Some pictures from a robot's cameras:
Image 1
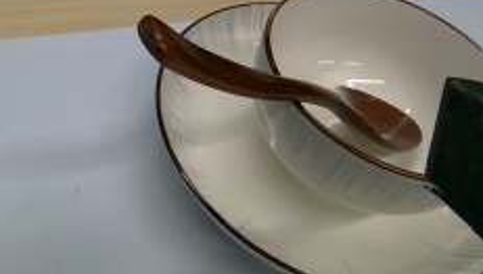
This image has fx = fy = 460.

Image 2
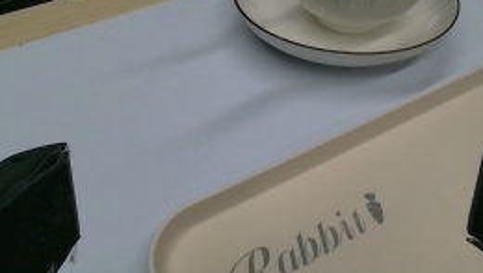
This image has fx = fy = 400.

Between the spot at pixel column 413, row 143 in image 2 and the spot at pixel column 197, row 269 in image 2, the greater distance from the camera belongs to the spot at pixel column 413, row 143 in image 2.
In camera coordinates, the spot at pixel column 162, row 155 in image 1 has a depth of 22.8 cm.
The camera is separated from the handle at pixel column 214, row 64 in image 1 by 12.7 cm.
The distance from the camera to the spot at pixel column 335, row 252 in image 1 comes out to 21.6 cm.
